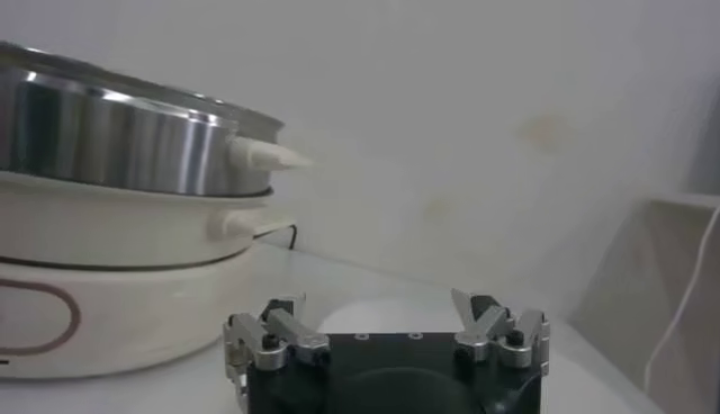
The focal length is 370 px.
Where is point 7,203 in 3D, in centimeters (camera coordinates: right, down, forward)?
(-21.4, -0.3, 21.9)

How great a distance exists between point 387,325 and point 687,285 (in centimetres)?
57.9

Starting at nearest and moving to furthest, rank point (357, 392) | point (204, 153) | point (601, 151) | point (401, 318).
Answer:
point (357, 392) → point (204, 153) → point (401, 318) → point (601, 151)

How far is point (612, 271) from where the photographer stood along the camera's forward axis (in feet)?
2.16

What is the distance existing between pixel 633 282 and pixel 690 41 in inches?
16.57

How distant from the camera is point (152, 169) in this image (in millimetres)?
250

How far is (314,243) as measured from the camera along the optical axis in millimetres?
675

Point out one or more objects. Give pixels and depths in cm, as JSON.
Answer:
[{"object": "white side handle", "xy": [268, 155], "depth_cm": 29.2}]

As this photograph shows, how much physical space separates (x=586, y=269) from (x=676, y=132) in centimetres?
27.8

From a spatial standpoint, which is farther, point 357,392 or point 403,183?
point 403,183

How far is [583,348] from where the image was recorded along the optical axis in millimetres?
589

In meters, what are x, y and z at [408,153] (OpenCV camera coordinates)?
(0.079, -0.097, 0.648)

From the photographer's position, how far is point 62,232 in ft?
0.76

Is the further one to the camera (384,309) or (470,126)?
(470,126)

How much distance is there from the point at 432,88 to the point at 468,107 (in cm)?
7.0

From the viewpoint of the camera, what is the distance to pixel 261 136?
323mm

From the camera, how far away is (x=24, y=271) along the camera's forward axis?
22.9cm

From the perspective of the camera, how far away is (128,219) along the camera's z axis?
0.25 m
